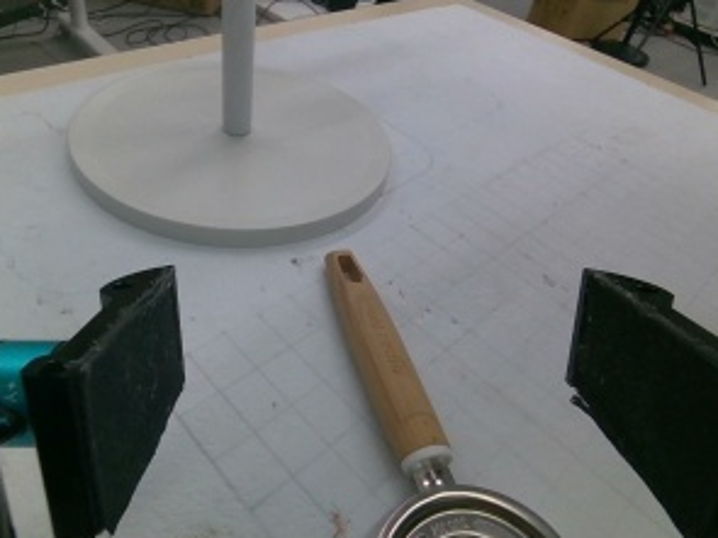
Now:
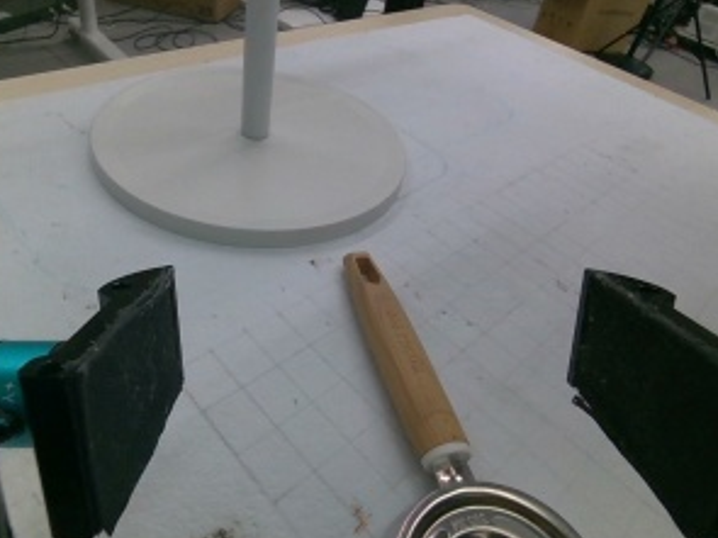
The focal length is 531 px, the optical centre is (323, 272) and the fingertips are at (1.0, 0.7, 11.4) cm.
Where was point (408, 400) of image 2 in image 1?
[388, 402]
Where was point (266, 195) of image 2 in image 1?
[247, 194]
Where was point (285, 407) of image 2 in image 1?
[264, 411]
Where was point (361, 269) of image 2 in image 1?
[343, 267]
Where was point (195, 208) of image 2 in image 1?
[175, 208]
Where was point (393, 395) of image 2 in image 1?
[373, 397]
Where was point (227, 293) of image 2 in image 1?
[206, 295]
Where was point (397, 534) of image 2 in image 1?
out of view
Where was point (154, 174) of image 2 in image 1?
[133, 173]
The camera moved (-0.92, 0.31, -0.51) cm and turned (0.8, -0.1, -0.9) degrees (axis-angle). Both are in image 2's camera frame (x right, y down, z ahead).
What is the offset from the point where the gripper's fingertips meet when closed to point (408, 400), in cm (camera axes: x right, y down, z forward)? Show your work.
Same point in image 1: (388, 402)
Lens distortion: small
Corrected for the turn = (388, 402) rotated by (-0.8, 0.1, 0.9) degrees = (387, 411)
Shift in x = 387 - 408 = -21 px
Pixels from centre = 387 - 323 = 64 px
Depth = (focal length * move right - pixels from centre * move ahead) / shift = (531 * (-0.92) - 64 * (-0.51)) / (-21) = (-488.52 - (-32.64)) / (-21) = -455.88 / (-21) = 21.7 cm
Right of the camera = (x - centre x) * depth / focal length = (408 - 323) * 21.7 / 531 = 3.5 cm
Down from the camera = (y - centre y) * depth / focal length = (400 - 272) * 21.7 / 531 = 5.2 cm
From the fingertips = (right, down, depth) - fingertips = (3.5, 5.2, 21.7) - (1.0, 0.7, 11.4) = (2.5, 4.5, 10.3) cm
Would the fingertips close on that exact spot? no
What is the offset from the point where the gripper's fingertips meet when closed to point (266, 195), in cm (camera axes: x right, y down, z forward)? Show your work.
Same point in image 1: (247, 194)
Lens distortion: small
Corrected for the turn = (247, 194) rotated by (-0.8, 0.1, 0.9) degrees = (249, 200)
Shift in x = 249 - 266 = -17 px
Pixels from centre = 249 - 323 = -74 px
Depth = (focal length * move right - pixels from centre * move ahead) / shift = (531 * (-0.92) - (-74) * (-0.51)) / (-17) = (-488.52 - 37.74) / (-17) = -526.26 / (-17) = 31.0 cm
Right of the camera = (x - centre x) * depth / focal length = (266 - 323) * 31.0 / 531 = -3.3 cm
Down from the camera = (y - centre y) * depth / focal length = (195 - 272) * 31.0 / 531 = -4.5 cm
From the fingertips = (right, down, depth) - fingertips = (-3.3, -4.5, 31.0) - (1.0, 0.7, 11.4) = (-4.3, -5.2, 19.6) cm
Would the fingertips close on that exact spot? no
